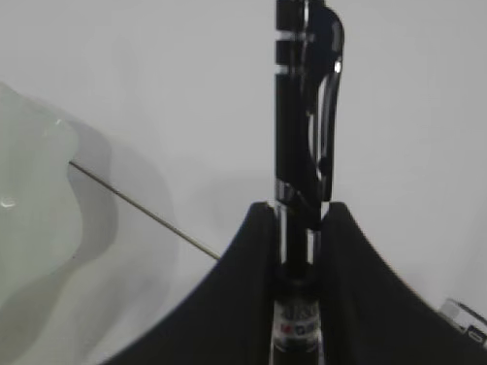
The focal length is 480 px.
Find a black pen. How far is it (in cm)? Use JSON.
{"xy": [309, 45], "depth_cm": 10.5}
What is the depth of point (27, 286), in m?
0.267
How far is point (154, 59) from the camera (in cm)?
42.5
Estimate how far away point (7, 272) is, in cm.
26.9
